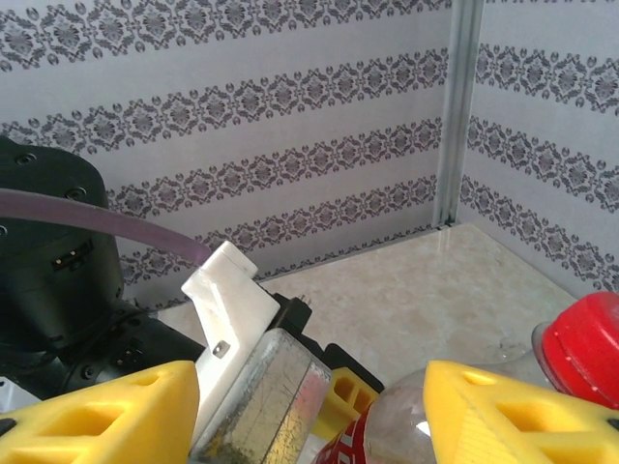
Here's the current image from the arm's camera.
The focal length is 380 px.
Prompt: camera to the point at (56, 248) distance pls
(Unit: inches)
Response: 4.7 inches

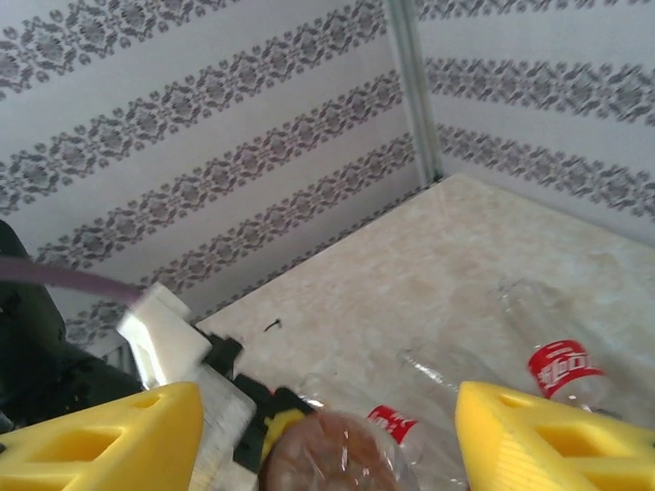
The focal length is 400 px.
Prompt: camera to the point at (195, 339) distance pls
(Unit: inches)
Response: 5.4 inches

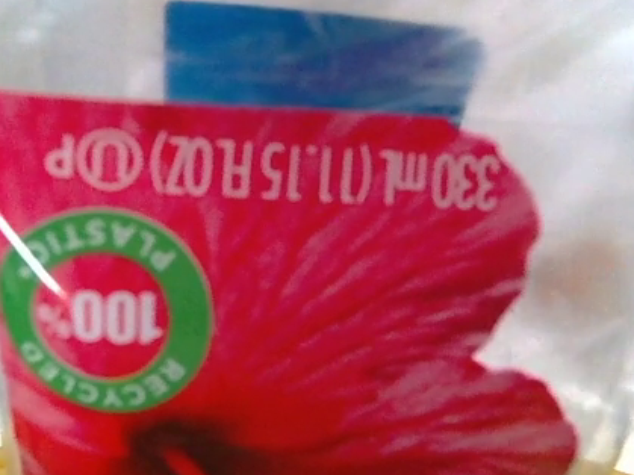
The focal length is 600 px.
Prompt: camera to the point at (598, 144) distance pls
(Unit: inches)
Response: 7.6 inches

